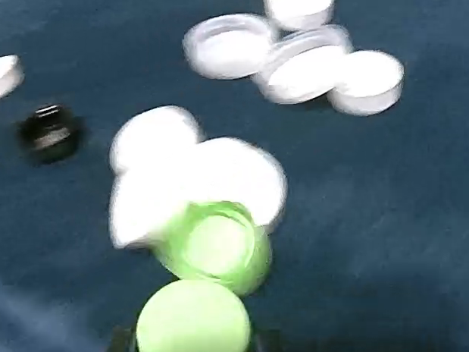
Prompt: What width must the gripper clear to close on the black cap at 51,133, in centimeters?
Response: 2.8 centimeters.

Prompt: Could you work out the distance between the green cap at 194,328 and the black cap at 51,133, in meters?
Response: 0.132 meters.

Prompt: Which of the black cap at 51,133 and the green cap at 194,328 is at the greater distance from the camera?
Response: The black cap.

